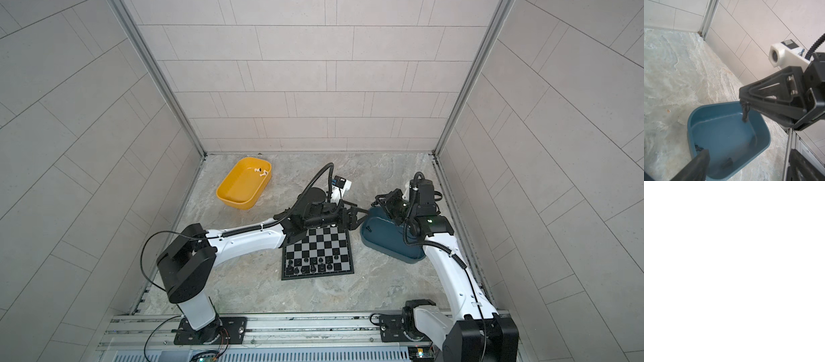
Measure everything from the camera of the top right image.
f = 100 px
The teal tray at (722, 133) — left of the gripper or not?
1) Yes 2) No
1) Yes
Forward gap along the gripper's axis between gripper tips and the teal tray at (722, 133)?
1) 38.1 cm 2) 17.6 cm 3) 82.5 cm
2) 17.6 cm
